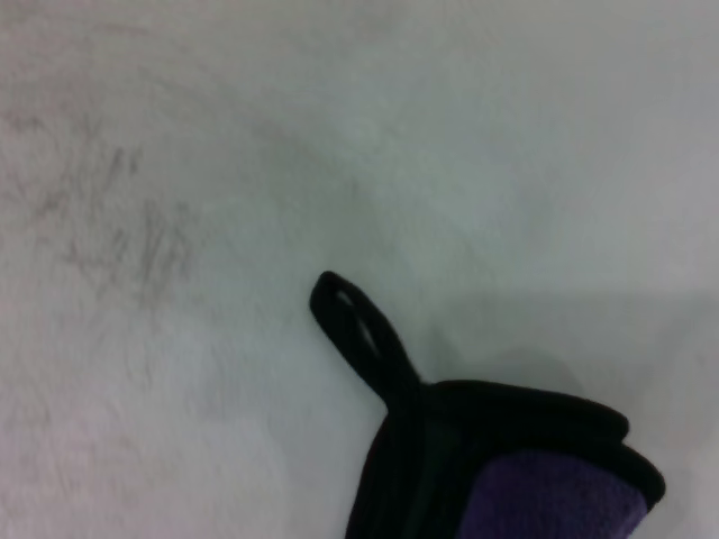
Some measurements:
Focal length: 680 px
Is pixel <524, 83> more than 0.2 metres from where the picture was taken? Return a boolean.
True
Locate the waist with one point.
I'd need a view that shows the waist, and this one doesn't.
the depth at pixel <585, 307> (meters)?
Roughly 0.229 metres.
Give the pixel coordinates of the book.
This photo doesn't show any book.
